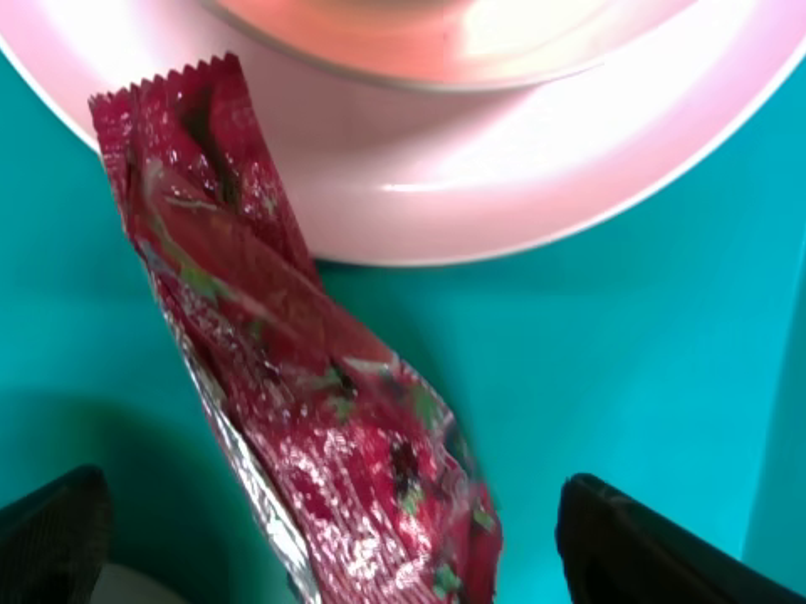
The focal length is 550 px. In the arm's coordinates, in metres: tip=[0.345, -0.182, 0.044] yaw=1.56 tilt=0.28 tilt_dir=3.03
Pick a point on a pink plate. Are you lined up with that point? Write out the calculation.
Pink plate: at (469, 151)
Going straight down, the gripper lands at: (331, 466)
Gap right in the image ~ 0.030 m
Gap up in the image ~ 0.062 m
Image right, in the arm's axes = (cos(yaw), sin(yaw)) = (cos(1.56), sin(1.56)) = (0.011, 1.000)
Image up, in the arm's axes = (-sin(yaw), cos(yaw)) = (-1.000, 0.011)
Move = gap right * image right + gap up * image up = 0.030 * (0.011, 1.000) + 0.062 * (-1.000, 0.011) = (-0.062, 0.031) m
New position = tip + move = (0.345, -0.182) + (-0.062, 0.031) = (0.283, -0.151) m
Distance to move = sqrt((-0.062)**2 + 0.031**2) = 0.069 m
Lined up (within 0.02 m)? 0.069 >= 0.02, so no
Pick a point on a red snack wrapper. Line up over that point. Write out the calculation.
Red snack wrapper: at (303, 369)
Going straight down, the gripper lands at: (331, 466)
Gap right in the image ~ -0.005 m
Gap up in the image ~ 0.021 m
Image right, in the arm's axes = (cos(yaw), sin(yaw)) = (cos(1.56), sin(1.56)) = (0.011, 1.000)
Image up, in the arm's axes = (-sin(yaw), cos(yaw)) = (-1.000, 0.011)
Move = gap right * image right + gap up * image up = -0.005 * (0.011, 1.000) + 0.021 * (-1.000, 0.011) = (-0.021, -0.005) m
New position = tip + move = (0.345, -0.182) + (-0.021, -0.005) = (0.324, -0.187) m
Distance to move = sqrt((-0.021)**2 + (-0.005)**2) = 0.022 m
Lined up before moving (within 0.02 m)? 0.022 >= 0.02, so no
